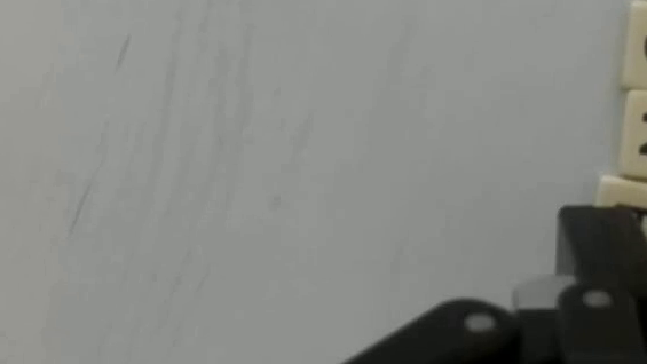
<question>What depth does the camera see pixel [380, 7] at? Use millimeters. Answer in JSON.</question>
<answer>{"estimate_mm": 181}</answer>
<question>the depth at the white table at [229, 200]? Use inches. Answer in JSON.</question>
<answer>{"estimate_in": 7.6}</answer>
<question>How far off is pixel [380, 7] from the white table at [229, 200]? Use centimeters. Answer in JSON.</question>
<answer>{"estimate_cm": 5.5}</answer>
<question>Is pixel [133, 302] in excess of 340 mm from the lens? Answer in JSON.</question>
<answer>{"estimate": false}</answer>
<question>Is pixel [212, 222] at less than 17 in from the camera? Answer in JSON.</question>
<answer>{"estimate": true}</answer>
